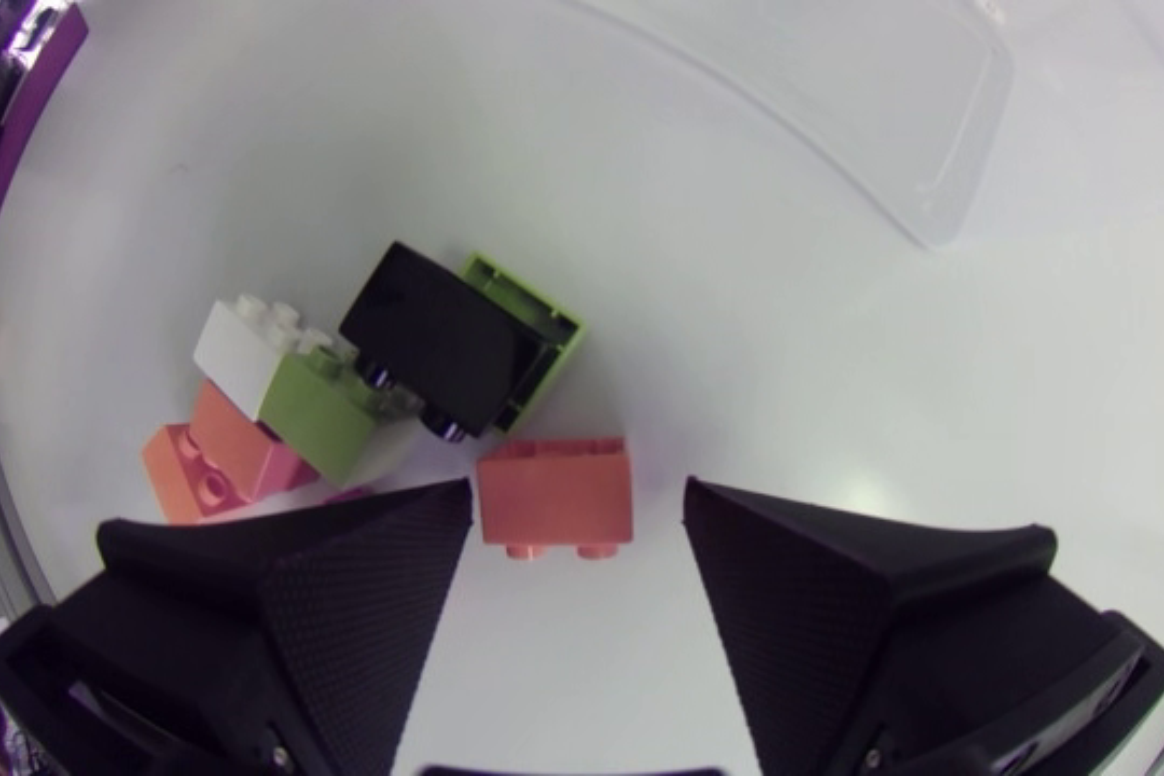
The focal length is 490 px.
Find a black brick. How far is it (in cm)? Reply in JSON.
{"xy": [436, 341], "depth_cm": 7.6}
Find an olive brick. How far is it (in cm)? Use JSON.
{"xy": [326, 410], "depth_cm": 10.1}
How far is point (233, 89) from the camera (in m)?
0.145
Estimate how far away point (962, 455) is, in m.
0.118
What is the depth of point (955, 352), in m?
0.120
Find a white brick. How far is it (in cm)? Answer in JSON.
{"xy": [255, 339], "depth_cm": 10.4}
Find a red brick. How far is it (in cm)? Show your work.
Location: (555, 496)
Edge pixels: (475, 499), (632, 499)
Size in pixels = 632 - 475 = 157 px
True size ≈ 3.6 cm
Distance from the camera = focal length · true size / size in pixels = 490 · 3.6 / 157 = 11.2 cm
